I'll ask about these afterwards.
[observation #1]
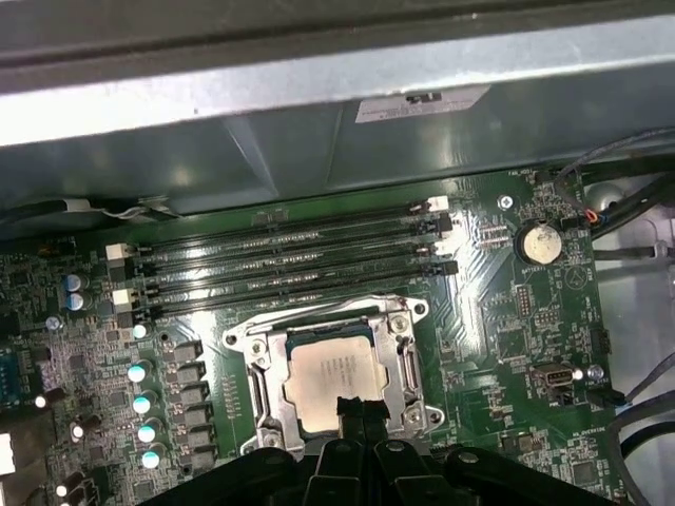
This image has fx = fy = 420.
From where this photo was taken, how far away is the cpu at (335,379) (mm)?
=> 202
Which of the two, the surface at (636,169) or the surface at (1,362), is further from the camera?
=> surface at (636,169)
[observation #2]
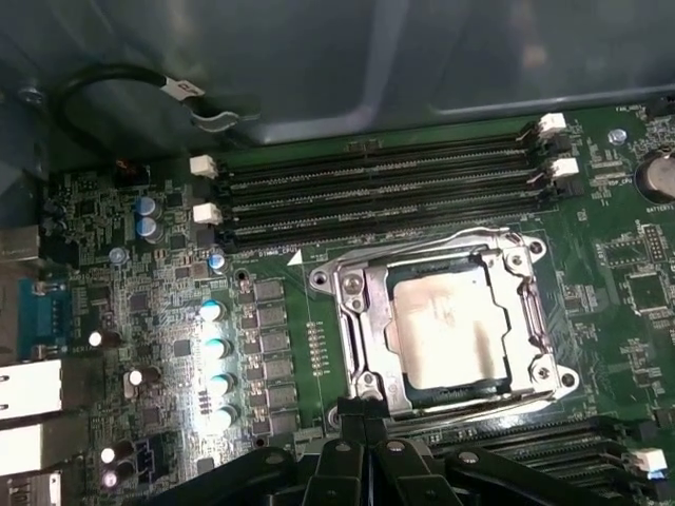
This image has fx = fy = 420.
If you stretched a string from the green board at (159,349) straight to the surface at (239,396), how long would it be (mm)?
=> 38
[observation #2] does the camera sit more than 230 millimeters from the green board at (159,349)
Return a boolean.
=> false
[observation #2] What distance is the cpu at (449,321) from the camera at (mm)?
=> 167
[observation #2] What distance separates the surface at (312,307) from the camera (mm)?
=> 174
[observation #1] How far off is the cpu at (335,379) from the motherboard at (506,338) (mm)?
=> 92
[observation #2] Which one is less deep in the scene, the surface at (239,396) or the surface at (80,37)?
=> surface at (80,37)
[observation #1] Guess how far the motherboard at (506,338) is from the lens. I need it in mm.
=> 216
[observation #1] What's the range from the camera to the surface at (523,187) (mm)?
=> 216
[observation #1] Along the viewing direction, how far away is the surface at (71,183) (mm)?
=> 137
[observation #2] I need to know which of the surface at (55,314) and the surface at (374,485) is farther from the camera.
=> surface at (55,314)
